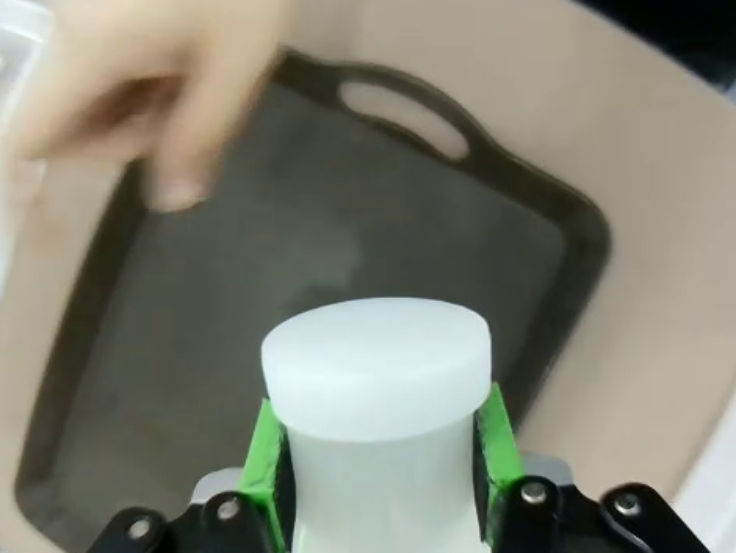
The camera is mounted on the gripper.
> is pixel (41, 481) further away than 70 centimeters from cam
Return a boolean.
False
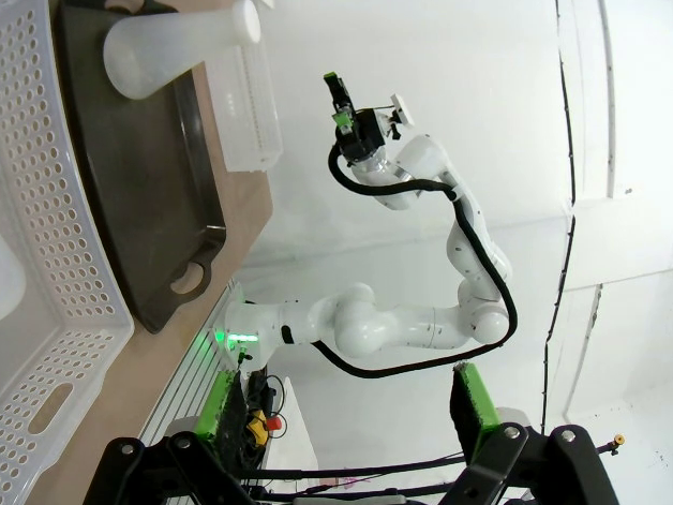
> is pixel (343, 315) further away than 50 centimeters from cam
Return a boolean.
True
